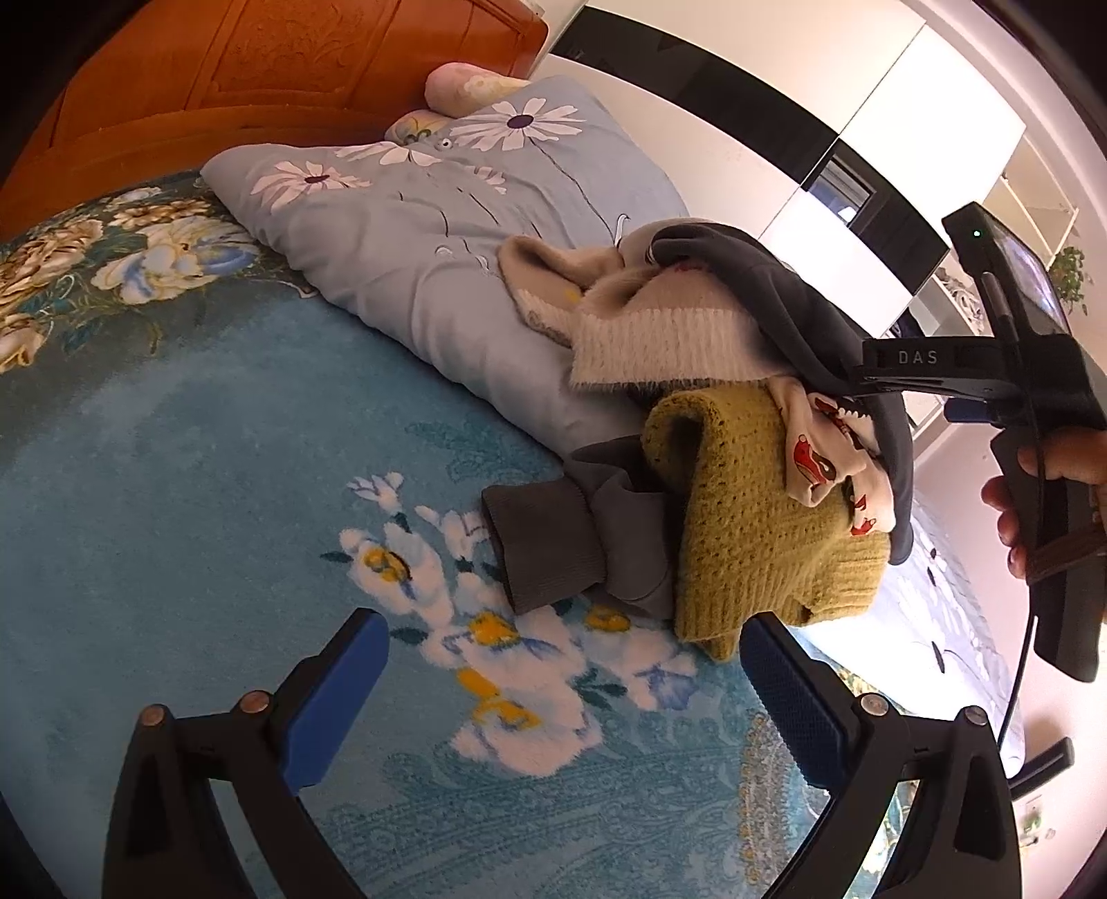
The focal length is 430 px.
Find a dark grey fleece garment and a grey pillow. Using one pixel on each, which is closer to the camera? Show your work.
Dark grey fleece garment: at (597, 532), depth: about 22.9 cm
Grey pillow: at (398, 235), depth: about 31.2 cm
Comparison: 22.9 < 31.2
Closer to the camera: dark grey fleece garment
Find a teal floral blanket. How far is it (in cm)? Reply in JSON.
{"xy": [228, 466], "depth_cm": 18.4}
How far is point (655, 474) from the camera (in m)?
0.26
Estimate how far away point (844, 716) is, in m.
0.06
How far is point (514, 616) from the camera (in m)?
0.22
